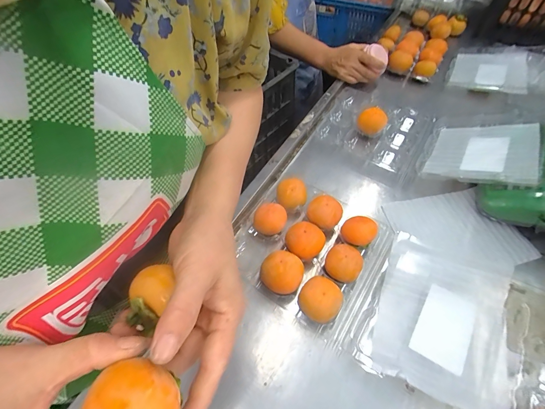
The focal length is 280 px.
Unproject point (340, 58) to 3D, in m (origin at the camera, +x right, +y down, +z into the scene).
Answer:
(0.172, -0.369, 0.711)

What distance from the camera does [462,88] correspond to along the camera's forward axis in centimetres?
78.2

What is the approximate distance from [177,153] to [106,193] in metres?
0.05

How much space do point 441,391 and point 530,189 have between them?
35.1 centimetres

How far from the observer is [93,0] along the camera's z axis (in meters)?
0.14

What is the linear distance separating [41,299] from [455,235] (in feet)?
1.74

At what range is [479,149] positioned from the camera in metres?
0.55

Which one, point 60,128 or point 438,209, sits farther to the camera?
point 438,209

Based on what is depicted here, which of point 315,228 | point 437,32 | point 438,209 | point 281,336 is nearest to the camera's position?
point 281,336

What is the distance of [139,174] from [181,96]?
0.215 feet

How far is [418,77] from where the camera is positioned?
2.769ft

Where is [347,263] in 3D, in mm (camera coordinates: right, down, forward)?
(104, 82, 394)

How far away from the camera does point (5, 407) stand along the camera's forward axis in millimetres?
142

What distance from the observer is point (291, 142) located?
1.858 feet

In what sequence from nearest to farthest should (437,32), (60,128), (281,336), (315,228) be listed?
1. (60,128)
2. (281,336)
3. (315,228)
4. (437,32)

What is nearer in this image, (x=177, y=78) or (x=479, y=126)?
(x=177, y=78)

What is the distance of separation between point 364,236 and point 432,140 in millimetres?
344

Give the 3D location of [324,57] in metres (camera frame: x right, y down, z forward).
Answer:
(0.133, -0.376, 0.718)

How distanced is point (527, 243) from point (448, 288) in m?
0.19

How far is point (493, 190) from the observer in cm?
49.5

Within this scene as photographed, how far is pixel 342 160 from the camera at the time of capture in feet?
1.91

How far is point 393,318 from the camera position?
0.39 m

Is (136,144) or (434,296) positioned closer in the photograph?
(136,144)
